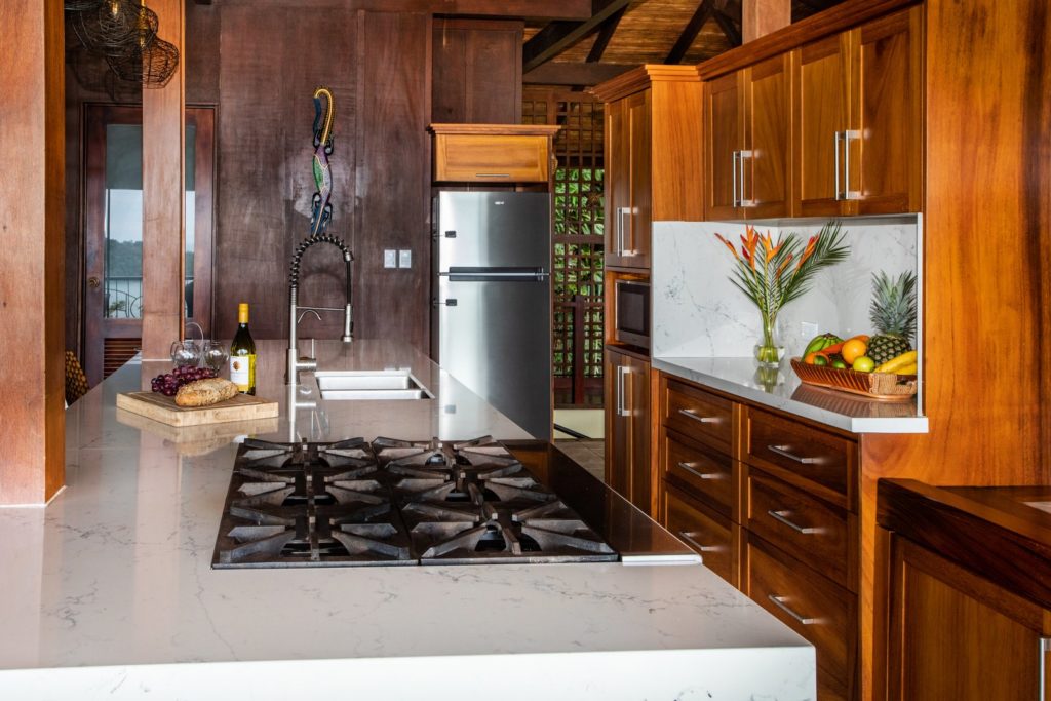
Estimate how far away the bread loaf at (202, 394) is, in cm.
235.0
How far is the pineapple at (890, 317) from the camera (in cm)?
335.7
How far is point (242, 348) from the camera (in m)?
2.838
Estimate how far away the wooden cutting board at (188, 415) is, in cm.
236.3
